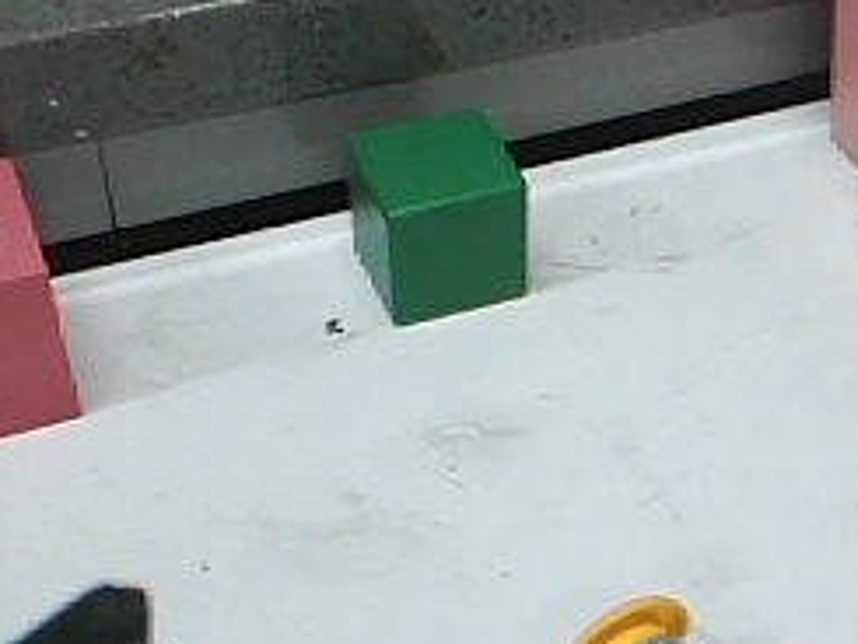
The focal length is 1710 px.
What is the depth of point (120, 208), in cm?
57.9
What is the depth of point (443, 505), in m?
0.514
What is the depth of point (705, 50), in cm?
64.3
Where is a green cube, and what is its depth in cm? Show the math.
Position in the image: (436, 187)
Opposite edges: (421, 121), (459, 310)
Size in the image = √((459 − 421)² + (310 − 121)²) = 193 px
Real size ≈ 6.4 cm
Distance from the camera = focal length × real size ÷ size in the image = 1710 × 6.4 ÷ 193 = 56.7 cm
